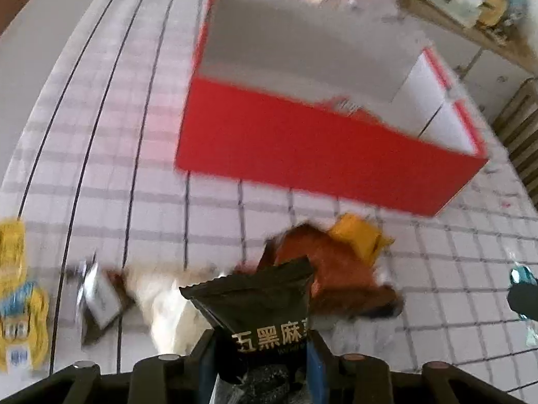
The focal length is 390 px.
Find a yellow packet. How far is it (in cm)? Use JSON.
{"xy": [12, 306], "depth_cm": 22.5}
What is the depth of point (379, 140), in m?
0.292
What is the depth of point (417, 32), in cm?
72.7
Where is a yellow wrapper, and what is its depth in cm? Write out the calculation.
Position in the image: (360, 233)
Opposite edges: (338, 218), (381, 252)
Apparent size = √((381 − 338)² + (252 − 218)²) = 55 px
Physical size ≈ 5.1 cm
Distance = focal length × physical size / apparent size = 390 × 5.1 / 55 = 36.2 cm
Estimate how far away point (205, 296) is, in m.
0.141
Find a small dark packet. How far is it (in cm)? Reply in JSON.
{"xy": [97, 300], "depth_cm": 22.3}
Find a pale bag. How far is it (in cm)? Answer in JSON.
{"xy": [167, 310], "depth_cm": 22.7}
